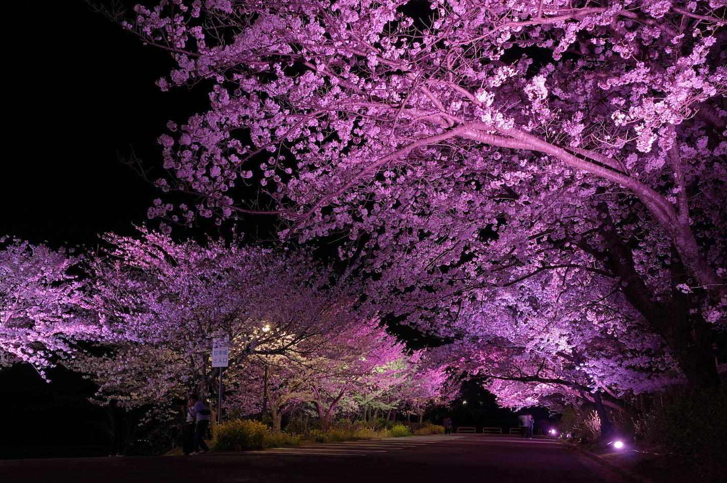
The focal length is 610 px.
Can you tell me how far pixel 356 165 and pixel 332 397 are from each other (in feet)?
70.0

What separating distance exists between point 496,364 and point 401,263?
14385 millimetres

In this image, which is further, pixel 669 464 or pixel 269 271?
pixel 269 271

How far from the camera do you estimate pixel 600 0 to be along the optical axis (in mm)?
9360

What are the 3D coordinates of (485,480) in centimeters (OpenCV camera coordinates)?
(212, 414, 1066)

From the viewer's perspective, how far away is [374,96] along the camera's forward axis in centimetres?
931

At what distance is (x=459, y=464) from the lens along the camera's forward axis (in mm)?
14366

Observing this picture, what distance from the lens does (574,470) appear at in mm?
14005

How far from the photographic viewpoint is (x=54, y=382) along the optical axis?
3207 cm

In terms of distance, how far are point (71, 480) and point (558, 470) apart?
9893 millimetres

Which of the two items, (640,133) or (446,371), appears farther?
(446,371)

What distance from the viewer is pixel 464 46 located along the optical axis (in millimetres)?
8532

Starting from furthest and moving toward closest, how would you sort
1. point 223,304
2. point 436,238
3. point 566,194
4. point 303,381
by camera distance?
point 303,381 > point 223,304 > point 436,238 > point 566,194

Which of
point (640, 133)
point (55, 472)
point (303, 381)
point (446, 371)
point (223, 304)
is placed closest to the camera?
point (640, 133)

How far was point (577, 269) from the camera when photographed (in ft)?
55.9

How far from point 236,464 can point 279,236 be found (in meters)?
5.18

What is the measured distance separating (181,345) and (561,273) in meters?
12.9

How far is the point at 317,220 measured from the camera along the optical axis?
36.4 feet

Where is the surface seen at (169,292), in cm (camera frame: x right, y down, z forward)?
(-692, 182, 2194)

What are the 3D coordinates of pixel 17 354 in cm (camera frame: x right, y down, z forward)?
(-1234, 402, 2208)

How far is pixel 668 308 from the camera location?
14.0 meters

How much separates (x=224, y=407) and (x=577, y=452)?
46.0ft

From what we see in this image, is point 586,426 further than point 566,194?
Yes
